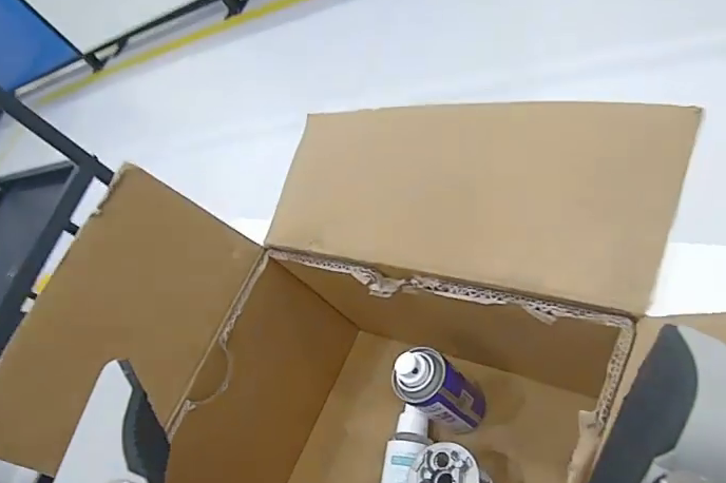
Q: Guess how far the can is from the lens.
A: Its depth is about 35.9 cm.
Q: What width must the gripper clear to close on the can?
A: I'd say 4.1 cm.
